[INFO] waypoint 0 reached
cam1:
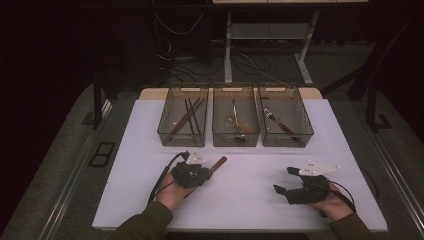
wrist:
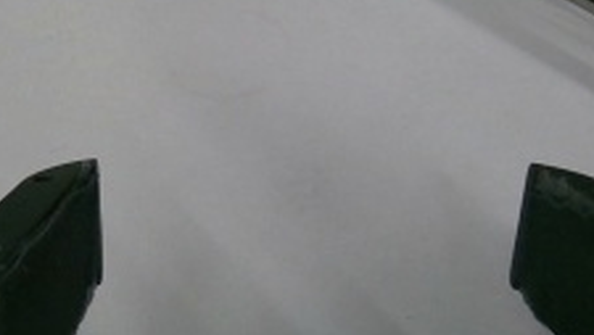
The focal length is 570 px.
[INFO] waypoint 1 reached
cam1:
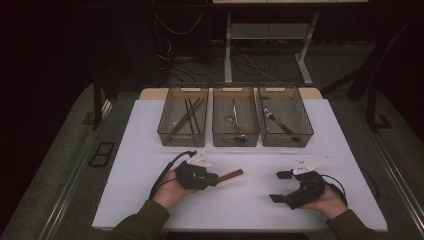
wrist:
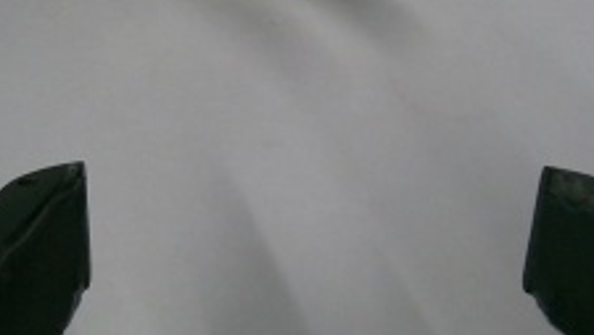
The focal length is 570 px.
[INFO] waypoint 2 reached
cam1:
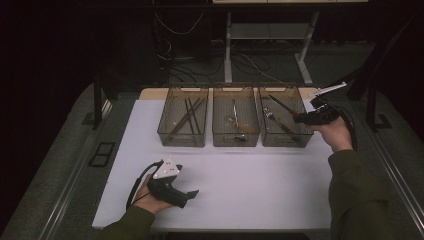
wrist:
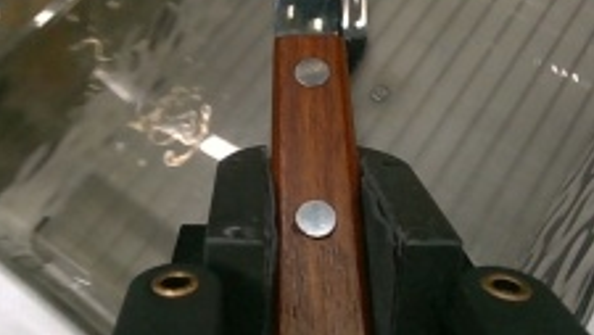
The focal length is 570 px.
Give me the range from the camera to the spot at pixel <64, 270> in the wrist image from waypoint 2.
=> 0.203m
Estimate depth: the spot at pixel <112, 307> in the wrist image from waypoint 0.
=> 0.130m
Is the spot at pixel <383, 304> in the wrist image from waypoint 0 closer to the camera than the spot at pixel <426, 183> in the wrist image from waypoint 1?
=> Yes
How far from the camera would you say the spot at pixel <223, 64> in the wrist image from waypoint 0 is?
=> 0.174m
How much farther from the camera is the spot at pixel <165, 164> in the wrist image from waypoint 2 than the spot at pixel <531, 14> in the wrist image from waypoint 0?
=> 0.029m
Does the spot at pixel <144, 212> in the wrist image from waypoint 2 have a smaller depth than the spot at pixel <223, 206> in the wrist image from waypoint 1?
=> No
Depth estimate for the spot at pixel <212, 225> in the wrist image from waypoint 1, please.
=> 0.155m
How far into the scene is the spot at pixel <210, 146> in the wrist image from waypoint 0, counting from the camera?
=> 0.157m
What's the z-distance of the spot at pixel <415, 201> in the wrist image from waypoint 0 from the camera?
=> 0.149m
